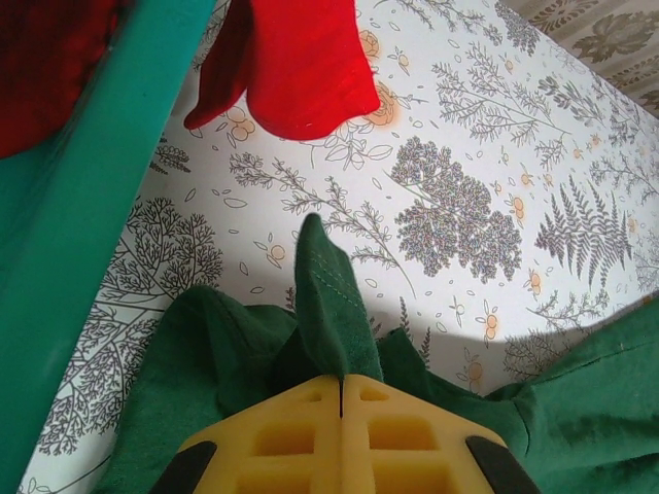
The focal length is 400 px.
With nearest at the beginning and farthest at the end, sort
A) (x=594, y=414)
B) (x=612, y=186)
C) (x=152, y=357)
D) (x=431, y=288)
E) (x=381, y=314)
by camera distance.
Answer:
(x=152, y=357) → (x=381, y=314) → (x=431, y=288) → (x=594, y=414) → (x=612, y=186)

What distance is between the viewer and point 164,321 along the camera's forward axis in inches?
6.68

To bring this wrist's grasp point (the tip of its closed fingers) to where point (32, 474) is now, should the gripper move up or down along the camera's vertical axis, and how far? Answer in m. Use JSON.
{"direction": "down", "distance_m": 0.048}

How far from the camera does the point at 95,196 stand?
71 mm

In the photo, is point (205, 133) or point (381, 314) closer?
point (205, 133)

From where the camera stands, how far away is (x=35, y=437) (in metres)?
0.064

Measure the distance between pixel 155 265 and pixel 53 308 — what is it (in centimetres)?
11.1

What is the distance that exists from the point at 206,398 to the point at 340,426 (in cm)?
12.4

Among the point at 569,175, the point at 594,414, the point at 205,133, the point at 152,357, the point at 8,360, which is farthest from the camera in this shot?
the point at 569,175

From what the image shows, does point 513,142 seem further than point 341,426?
Yes

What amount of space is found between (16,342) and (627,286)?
45.9 centimetres

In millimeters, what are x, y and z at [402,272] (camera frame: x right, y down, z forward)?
(41, 15, 241)

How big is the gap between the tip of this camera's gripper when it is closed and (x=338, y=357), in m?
0.009

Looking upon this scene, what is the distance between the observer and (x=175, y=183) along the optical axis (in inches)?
7.14

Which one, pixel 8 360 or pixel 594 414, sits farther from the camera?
pixel 594 414

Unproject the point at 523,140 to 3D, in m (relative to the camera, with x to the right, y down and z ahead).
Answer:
(0.155, -0.087, 0.323)

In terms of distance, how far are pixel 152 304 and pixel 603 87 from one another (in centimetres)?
46.6

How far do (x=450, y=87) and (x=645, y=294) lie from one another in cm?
30.0

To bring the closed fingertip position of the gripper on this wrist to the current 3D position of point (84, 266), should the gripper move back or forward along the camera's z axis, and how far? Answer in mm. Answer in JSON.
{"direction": "back", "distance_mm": 25}

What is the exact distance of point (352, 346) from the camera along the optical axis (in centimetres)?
10.0

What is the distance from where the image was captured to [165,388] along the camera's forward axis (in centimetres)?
16.6

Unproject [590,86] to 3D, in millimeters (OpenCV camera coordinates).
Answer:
(254, -159, 392)

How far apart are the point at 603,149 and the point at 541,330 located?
0.693ft

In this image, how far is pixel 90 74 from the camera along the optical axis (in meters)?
0.120

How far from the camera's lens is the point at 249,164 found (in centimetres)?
20.1

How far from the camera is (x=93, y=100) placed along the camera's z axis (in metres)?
0.075

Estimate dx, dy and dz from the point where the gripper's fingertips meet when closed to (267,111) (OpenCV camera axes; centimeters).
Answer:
(-2.4, -8.0, 4.0)
